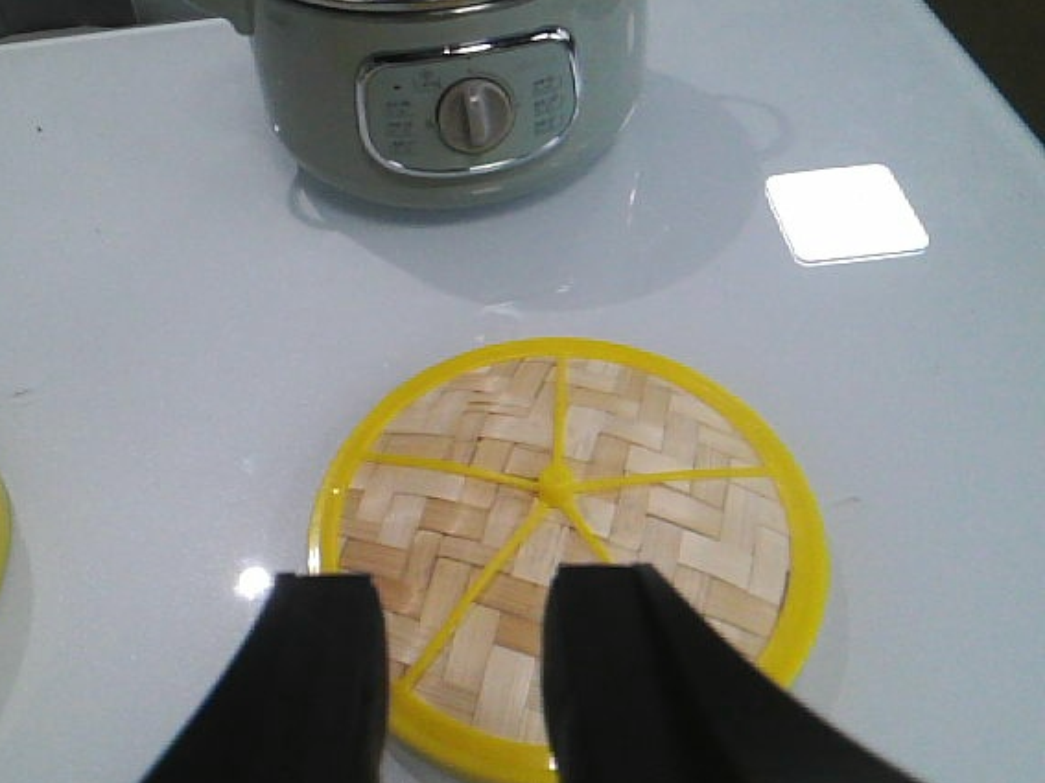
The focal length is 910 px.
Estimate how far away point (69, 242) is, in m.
0.579
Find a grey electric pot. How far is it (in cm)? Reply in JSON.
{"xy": [424, 87], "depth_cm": 47.1}
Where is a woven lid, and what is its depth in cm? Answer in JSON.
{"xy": [522, 457], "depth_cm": 40.1}
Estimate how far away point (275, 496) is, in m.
0.442
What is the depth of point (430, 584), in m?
0.375
